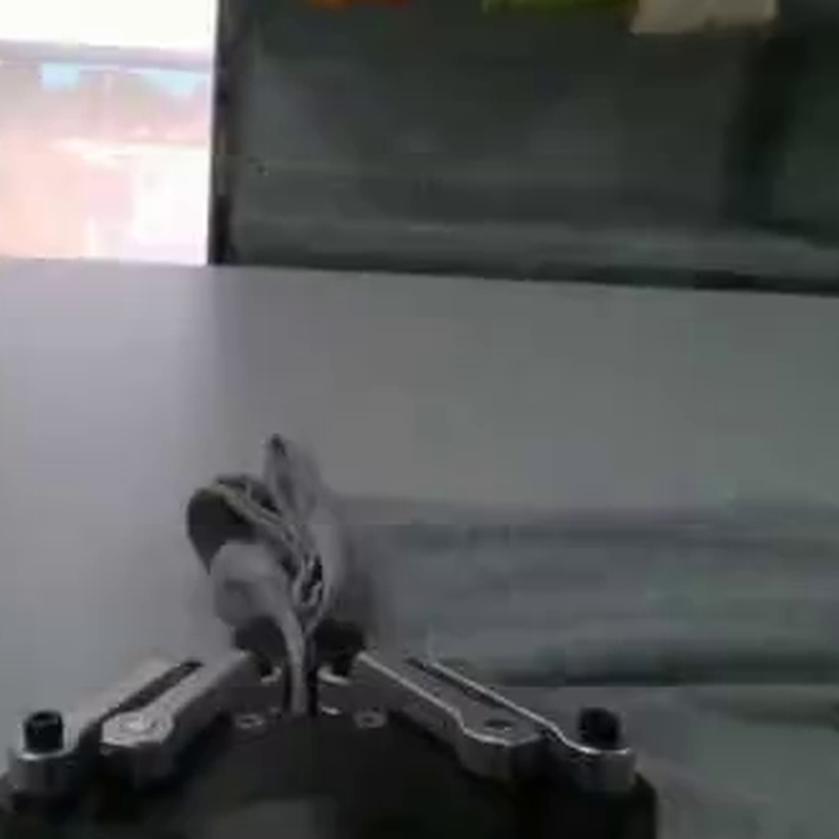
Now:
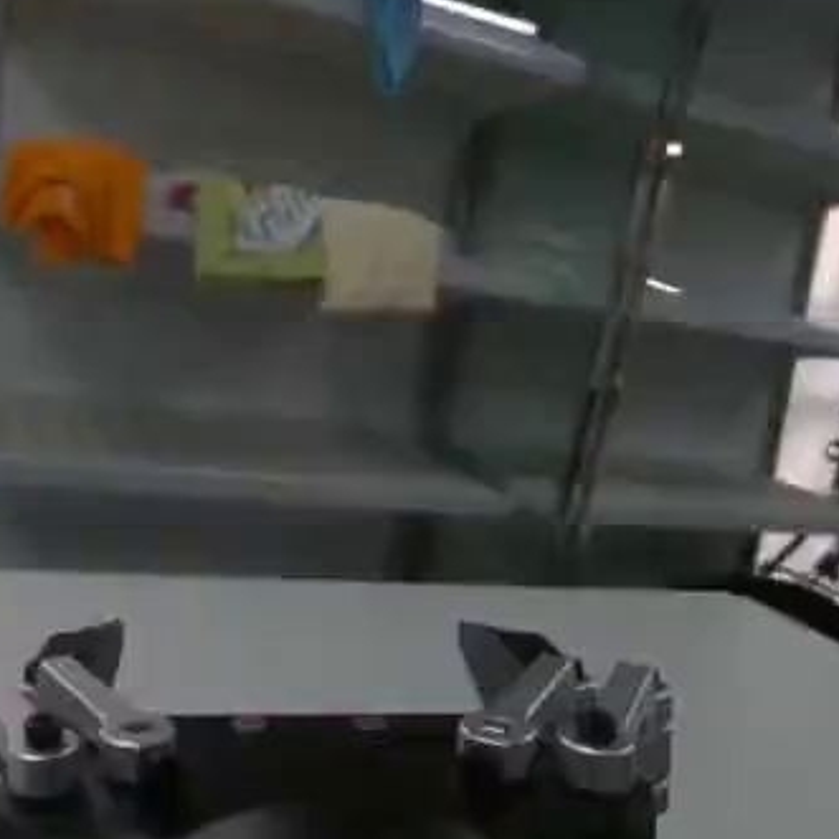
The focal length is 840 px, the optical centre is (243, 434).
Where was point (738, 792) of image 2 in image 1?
out of view
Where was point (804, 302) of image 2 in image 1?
out of view
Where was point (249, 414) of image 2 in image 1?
[530, 186]
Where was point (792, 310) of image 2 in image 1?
out of view
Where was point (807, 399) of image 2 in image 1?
out of view
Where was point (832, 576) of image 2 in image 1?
out of view
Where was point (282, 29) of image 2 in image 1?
out of view
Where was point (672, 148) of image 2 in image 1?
out of view
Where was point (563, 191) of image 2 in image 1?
out of view
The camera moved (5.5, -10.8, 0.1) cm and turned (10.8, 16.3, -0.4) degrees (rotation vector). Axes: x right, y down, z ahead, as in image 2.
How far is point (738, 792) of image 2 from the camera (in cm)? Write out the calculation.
In image 1: out of view, so can't triangulate
Estimated depth ≈ 49.2 cm
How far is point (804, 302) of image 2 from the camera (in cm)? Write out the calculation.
In image 1: out of view, so can't triangulate
Estimated depth ≈ 200.6 cm
